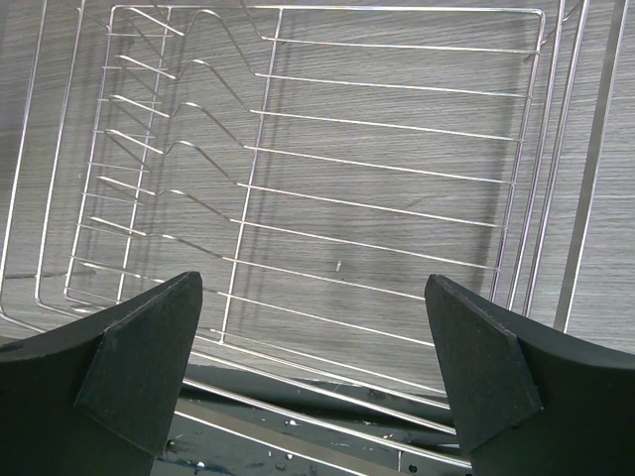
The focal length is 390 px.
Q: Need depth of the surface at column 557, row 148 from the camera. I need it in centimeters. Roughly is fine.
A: 27
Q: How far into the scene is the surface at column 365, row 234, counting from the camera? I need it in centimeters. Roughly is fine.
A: 31
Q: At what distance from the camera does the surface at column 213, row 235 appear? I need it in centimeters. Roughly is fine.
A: 35
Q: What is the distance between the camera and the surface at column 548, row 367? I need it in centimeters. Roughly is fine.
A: 7
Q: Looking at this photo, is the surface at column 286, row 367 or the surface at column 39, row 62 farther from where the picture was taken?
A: surface at column 39, row 62
